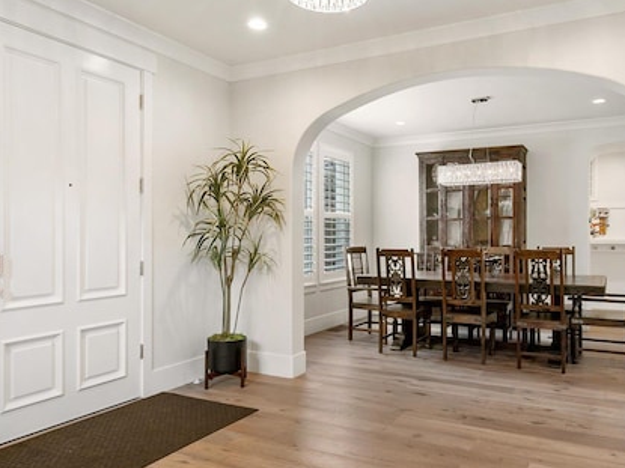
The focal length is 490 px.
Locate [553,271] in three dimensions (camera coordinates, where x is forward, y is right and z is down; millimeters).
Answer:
(4208, 2169, 338)

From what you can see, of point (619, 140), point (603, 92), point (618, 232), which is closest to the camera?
point (603, 92)

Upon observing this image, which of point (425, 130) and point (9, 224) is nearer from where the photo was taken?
point (9, 224)

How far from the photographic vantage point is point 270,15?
347 centimetres

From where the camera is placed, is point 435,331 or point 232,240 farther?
point 435,331

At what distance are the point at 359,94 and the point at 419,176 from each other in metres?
3.72

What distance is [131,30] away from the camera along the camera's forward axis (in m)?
3.72

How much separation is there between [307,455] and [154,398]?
5.22 feet

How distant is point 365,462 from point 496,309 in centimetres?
285

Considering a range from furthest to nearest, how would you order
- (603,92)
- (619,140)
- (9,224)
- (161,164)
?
1. (619,140)
2. (603,92)
3. (161,164)
4. (9,224)

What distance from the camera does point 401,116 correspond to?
6.37 m

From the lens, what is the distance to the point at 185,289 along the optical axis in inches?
165

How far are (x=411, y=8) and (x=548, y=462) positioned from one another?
9.55 ft

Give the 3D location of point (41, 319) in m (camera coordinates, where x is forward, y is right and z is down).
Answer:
(3.20, -1.65, 0.53)

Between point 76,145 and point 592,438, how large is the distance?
376 centimetres

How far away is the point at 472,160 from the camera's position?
6837 mm

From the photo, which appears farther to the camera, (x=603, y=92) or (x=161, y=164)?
(x=603, y=92)

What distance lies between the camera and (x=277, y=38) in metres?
3.85

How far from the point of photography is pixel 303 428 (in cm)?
313

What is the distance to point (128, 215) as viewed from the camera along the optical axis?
373cm

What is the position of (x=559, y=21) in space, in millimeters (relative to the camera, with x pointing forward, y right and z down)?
(3149, 1657, -1420)

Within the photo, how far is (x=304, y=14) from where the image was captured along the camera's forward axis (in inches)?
134

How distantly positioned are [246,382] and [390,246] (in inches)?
168
